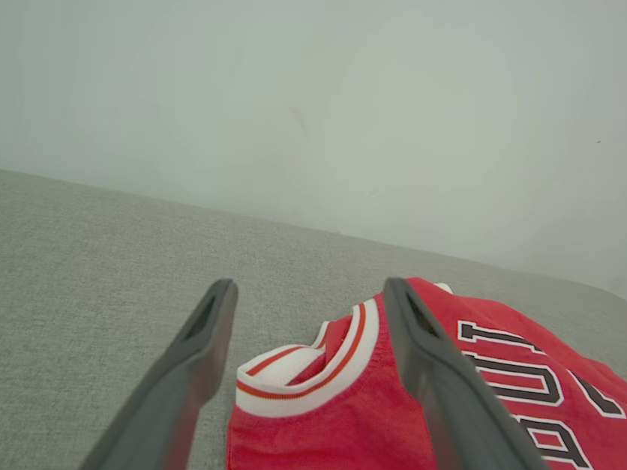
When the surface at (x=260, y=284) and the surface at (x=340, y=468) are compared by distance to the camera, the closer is the surface at (x=340, y=468).
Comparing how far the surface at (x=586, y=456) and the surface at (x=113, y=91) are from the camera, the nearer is the surface at (x=586, y=456).
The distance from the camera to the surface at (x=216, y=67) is 47.5cm.
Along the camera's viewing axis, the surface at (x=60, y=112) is 46.3cm out.
